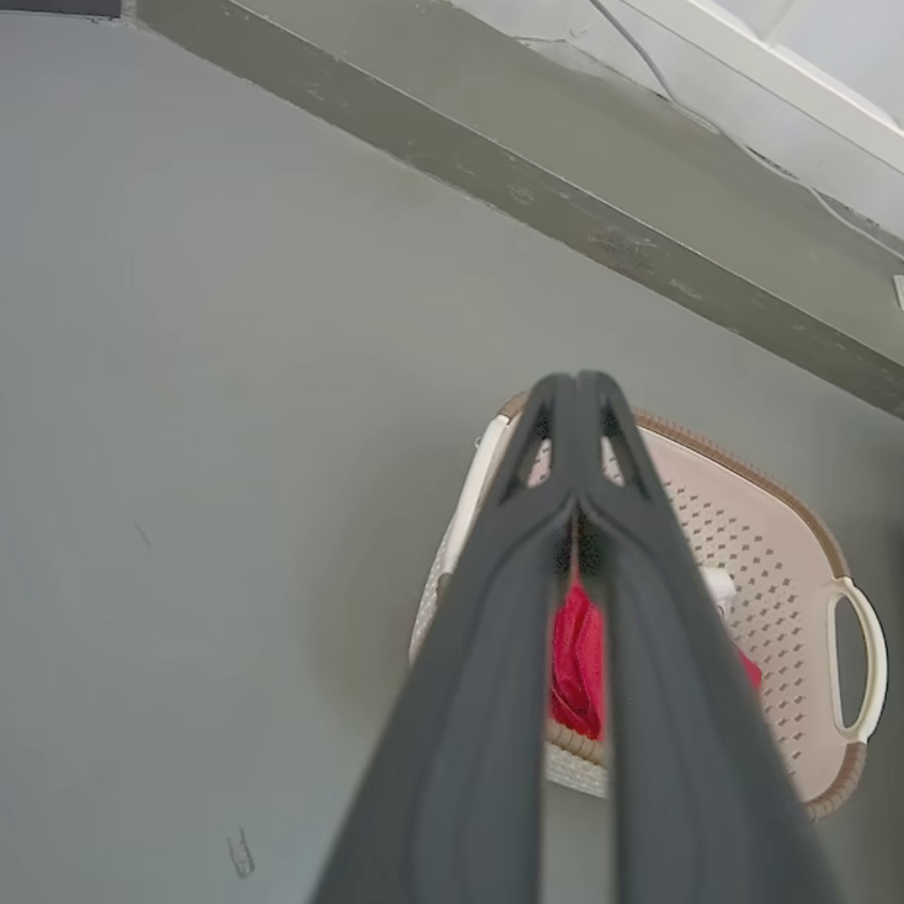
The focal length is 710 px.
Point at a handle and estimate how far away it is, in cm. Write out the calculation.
Pixel: (859, 731)
Opposite edges: (852, 580), (863, 740)
Size in pixels = sqrt((863 - 852)**2 + (740 - 580)**2) = 160 px
Real size ~ 10.4 cm
Distance = focal length * real size / size in pixels = 710 * 10.4 / 160 = 46.1 cm
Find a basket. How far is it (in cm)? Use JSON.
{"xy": [756, 530], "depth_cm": 55.2}
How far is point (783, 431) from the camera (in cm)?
79.8
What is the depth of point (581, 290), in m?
0.792
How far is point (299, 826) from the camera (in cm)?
40.1
